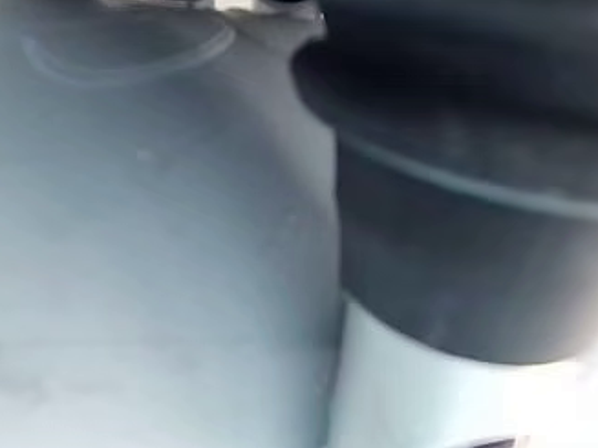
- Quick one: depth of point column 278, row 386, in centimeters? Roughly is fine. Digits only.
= 9
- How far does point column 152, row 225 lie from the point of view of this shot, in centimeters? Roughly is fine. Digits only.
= 8
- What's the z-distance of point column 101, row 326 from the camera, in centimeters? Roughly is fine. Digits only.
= 8
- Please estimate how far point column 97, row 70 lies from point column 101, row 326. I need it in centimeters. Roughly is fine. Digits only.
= 4
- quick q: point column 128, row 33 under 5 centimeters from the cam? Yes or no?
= no
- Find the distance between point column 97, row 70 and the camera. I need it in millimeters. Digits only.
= 84
